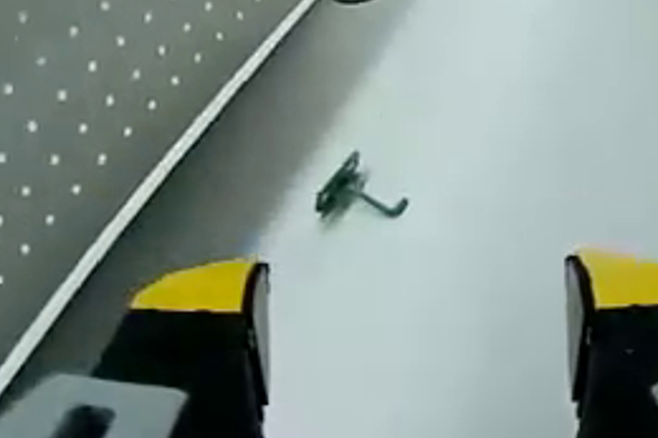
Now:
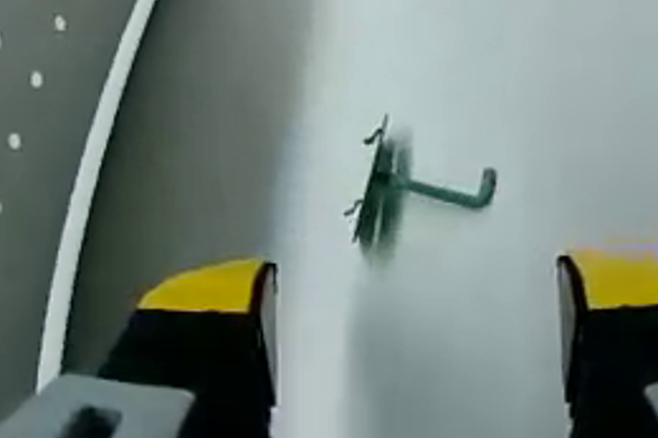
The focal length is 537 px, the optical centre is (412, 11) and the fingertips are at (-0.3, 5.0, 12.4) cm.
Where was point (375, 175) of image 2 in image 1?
[340, 178]
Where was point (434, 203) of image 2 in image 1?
[368, 207]
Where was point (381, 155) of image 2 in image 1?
[348, 171]
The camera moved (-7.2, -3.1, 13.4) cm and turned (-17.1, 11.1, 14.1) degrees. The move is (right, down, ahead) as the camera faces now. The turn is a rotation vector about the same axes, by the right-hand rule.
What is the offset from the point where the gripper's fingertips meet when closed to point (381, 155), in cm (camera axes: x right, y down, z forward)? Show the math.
In image 1: (348, 171)
Lens distortion: small
Corrected for the turn = (348, 171) rotated by (17.1, -11.1, -14.1) degrees = (266, 33)
Shift in y = 33 − 155 = -122 px
Pixels from centre = 33 − 11 = 22 px
Depth = (focal length × move down − pixels from centre × move ahead) / shift = (537 × (-3.1) − 22 × 13.4) / (-122) = (-1664.7 − 294.8) / (-122) = -1959.5 / (-122) = 16.1 cm
Right of the camera = (x − centre x) × depth / focal length = (381 − 412) × 16.1 / 537 = -0.9 cm
Down from the camera = (y − centre y) × depth / focal length = (155 − 11) × 16.1 / 537 = 4.3 cm
From the fingertips = (right, down, depth) − fingertips = (-0.9, 4.3, 16.1) − (-0.3, 5.0, 12.4) = (-0.6, -0.7, 3.7) cm
Between the fingers? no
